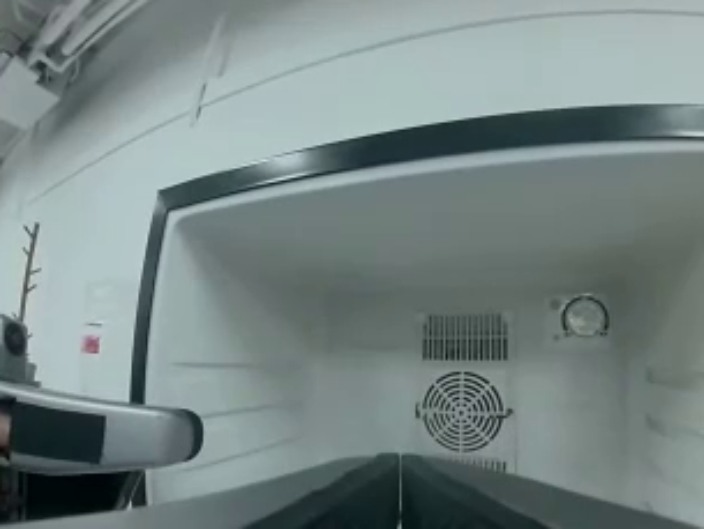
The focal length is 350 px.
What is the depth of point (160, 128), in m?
1.398
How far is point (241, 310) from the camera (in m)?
0.291
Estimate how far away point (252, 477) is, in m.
0.284
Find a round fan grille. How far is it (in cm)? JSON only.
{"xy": [462, 410], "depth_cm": 32.8}
